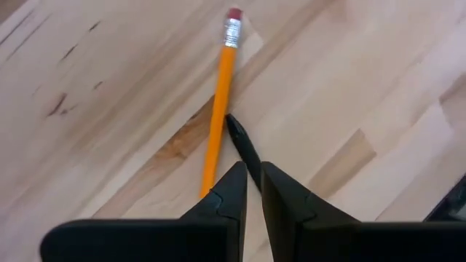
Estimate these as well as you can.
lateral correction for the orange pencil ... Left.
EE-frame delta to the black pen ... Left: 1 centimetre, up: 1 centimetre, forward: 4 centimetres.
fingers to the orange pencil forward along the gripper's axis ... 5 centimetres.
